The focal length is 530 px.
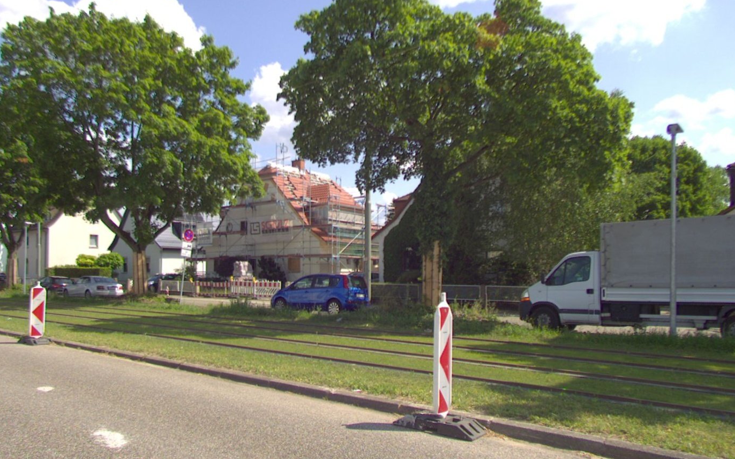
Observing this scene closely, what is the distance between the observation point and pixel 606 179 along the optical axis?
14.3 metres

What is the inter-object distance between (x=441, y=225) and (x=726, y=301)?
23.6 feet

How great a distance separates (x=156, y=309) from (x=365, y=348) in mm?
14130

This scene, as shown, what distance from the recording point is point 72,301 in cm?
2639

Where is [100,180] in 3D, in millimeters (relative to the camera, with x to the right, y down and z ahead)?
(-12995, -2374, 24923)

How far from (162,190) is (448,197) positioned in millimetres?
15691

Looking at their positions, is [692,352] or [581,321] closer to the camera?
[692,352]

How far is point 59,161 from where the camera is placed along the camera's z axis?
78.1ft

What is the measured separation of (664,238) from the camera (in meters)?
13.3

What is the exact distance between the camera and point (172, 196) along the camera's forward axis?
26.8 m

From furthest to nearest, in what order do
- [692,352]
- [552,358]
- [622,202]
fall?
[622,202]
[692,352]
[552,358]

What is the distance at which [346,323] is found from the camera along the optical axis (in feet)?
52.6

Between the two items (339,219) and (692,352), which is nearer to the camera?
(692,352)

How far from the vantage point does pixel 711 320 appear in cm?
1293

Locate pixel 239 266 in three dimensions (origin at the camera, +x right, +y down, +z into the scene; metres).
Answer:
(-8.85, 2.49, 35.93)

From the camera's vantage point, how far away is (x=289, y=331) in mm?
13824

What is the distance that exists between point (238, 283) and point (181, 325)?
56.6ft

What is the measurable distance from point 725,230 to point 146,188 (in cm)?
2100

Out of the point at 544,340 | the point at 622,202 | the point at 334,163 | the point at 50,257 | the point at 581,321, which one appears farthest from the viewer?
the point at 50,257

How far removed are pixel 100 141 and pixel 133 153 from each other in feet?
7.65

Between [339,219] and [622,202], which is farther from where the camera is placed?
[339,219]

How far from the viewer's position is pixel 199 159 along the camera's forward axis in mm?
28201

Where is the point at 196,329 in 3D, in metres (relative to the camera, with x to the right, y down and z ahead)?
(-4.84, 2.73, 14.56)
